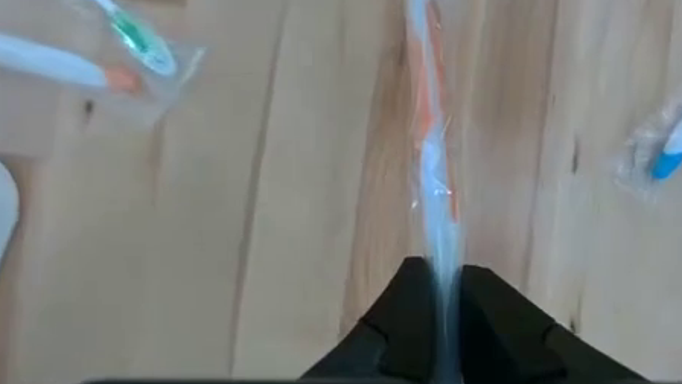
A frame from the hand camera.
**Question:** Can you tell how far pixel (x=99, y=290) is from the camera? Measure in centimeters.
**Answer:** Maybe 22.2 cm.

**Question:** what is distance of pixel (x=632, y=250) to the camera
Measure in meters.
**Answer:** The depth is 0.207 m.

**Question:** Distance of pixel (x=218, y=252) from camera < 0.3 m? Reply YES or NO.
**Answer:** YES.

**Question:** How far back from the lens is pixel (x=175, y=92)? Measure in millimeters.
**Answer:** Looks like 224 mm.

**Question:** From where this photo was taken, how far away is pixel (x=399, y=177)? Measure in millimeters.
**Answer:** 216 mm, roughly.

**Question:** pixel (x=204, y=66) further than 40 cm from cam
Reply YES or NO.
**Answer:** NO.

